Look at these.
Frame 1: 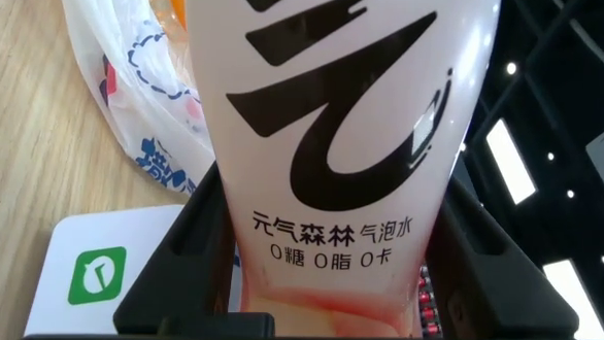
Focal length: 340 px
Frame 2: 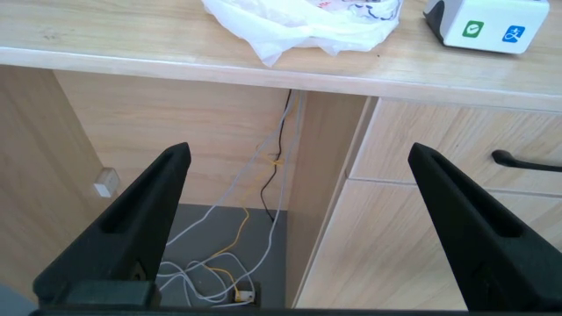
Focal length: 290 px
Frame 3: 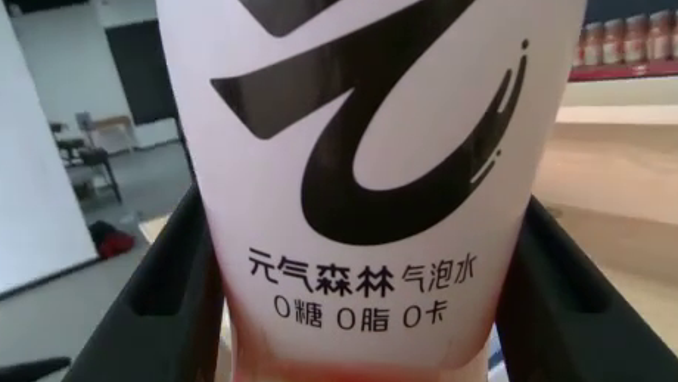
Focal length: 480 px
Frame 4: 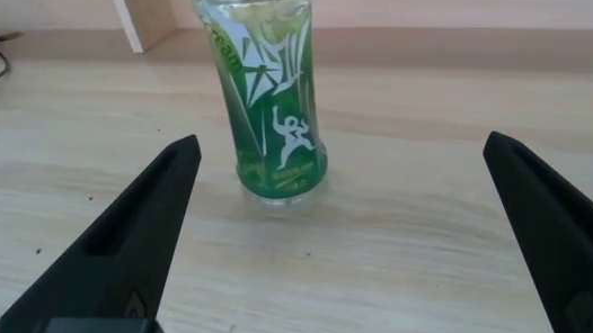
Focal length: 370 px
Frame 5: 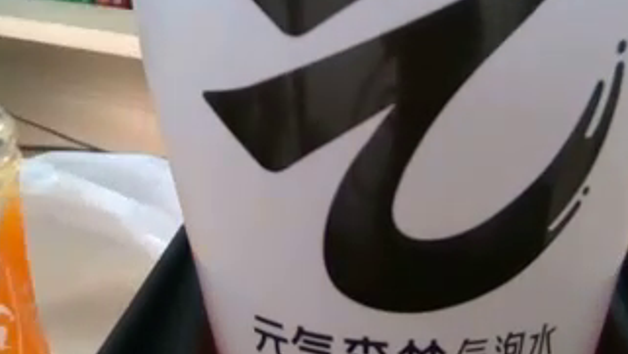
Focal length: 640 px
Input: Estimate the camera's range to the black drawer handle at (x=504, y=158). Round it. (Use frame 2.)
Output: about 33 cm
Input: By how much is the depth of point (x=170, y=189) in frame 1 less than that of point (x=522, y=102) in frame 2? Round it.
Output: 5 cm
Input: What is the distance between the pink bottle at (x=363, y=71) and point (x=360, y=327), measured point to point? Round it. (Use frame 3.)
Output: about 4 cm
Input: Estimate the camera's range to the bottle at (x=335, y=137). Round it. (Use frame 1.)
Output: about 7 cm
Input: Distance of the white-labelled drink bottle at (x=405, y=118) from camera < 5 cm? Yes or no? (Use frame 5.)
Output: no
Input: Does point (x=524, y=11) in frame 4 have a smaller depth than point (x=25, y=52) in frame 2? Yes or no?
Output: no
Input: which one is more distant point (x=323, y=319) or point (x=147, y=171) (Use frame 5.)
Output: point (x=147, y=171)
